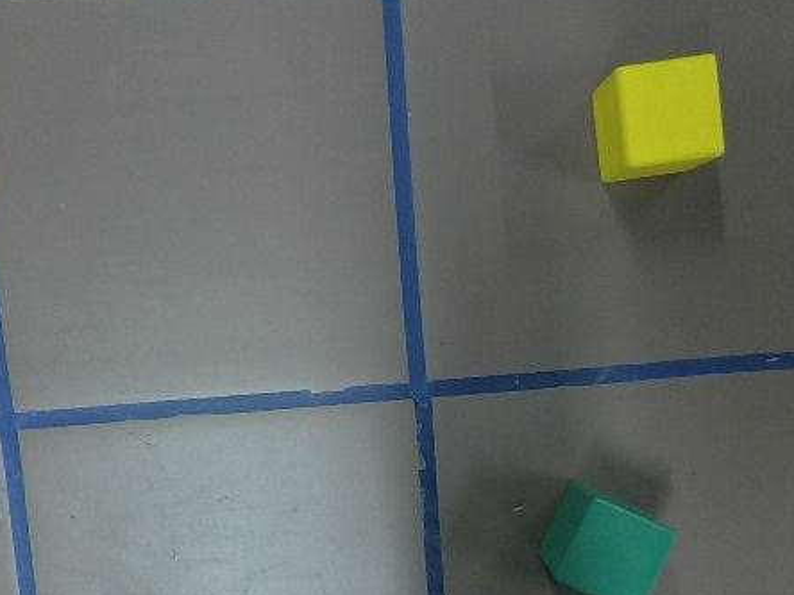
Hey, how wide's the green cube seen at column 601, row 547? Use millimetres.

61 millimetres.

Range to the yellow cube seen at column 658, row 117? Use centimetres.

41.4 centimetres.

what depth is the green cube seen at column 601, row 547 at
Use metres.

0.435 metres.

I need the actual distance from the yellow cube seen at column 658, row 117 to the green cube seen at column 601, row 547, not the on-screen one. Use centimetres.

22.1 centimetres.

